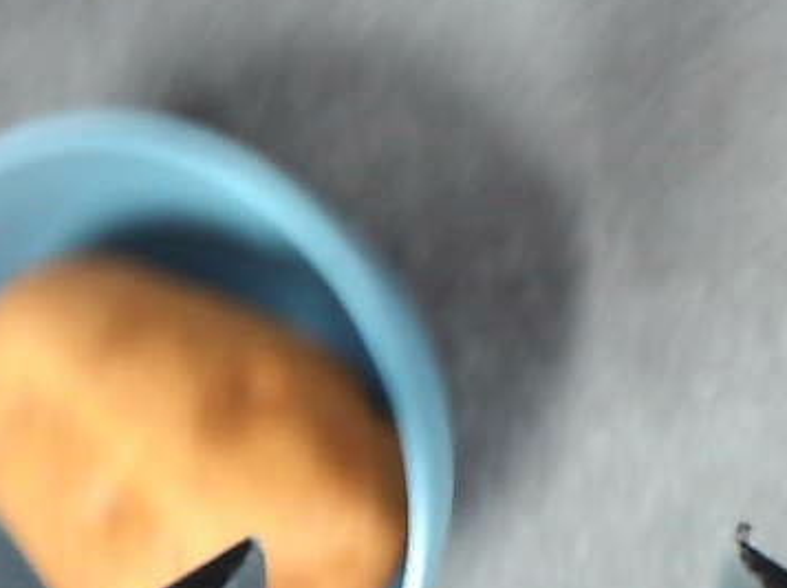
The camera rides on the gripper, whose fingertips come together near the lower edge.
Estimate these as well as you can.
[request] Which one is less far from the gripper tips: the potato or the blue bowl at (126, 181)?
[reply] The potato.
